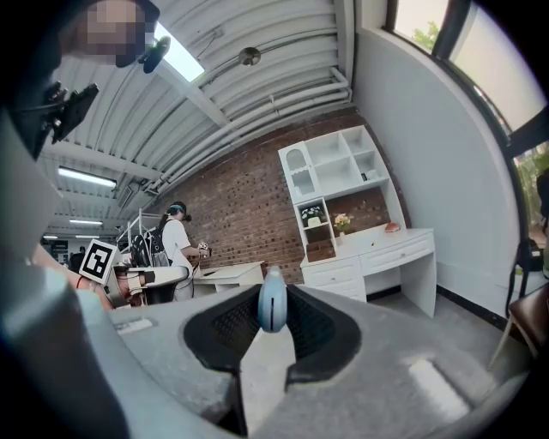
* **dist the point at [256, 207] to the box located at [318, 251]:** 1.1 metres
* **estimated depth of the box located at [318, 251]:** 0.8 metres
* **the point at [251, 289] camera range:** 0.1 metres
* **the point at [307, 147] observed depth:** 1.3 metres
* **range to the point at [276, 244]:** 1.6 metres
